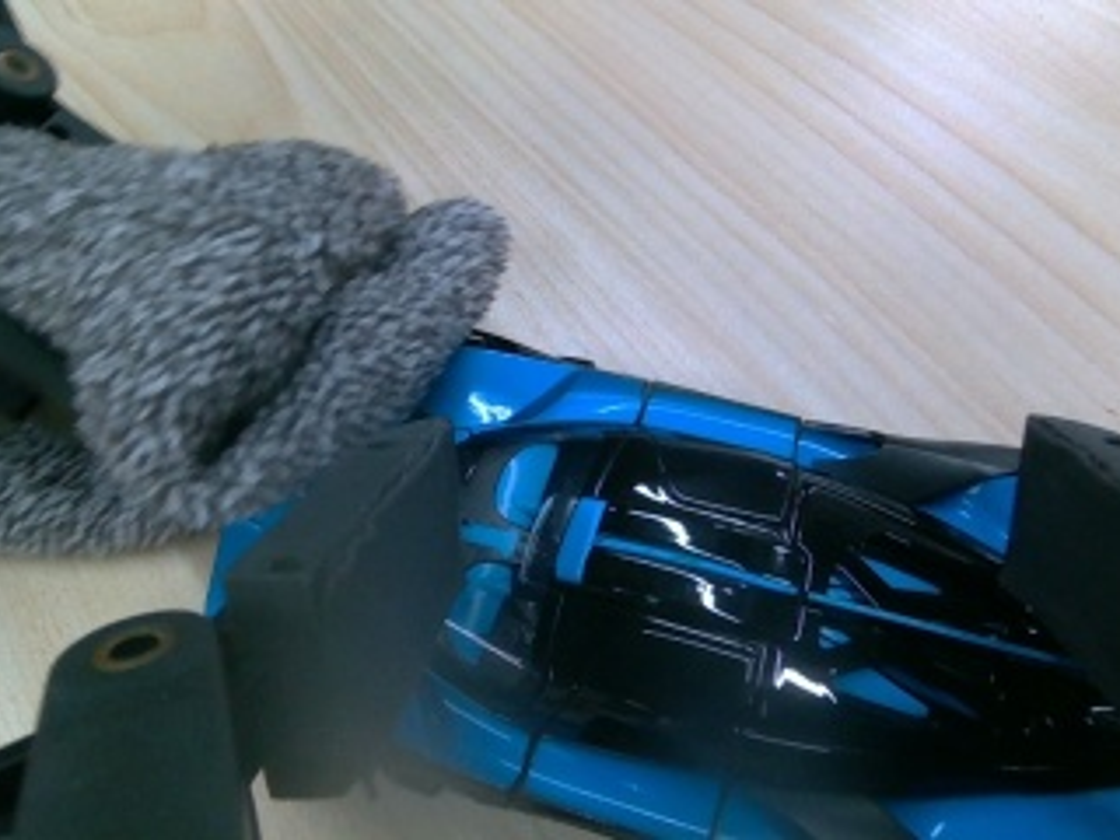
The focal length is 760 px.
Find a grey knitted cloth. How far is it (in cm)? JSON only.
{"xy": [253, 306], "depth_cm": 10.2}
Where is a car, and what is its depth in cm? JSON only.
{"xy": [743, 659], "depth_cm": 9.8}
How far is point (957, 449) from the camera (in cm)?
10.8
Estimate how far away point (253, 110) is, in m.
0.189
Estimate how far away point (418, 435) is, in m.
0.084
